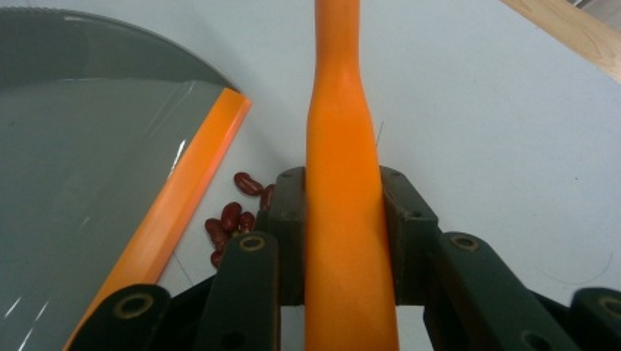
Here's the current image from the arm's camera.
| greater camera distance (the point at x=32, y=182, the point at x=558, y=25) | point at x=558, y=25 |
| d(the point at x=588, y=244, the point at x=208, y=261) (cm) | 19.1 |
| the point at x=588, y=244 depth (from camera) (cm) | 16.4 |
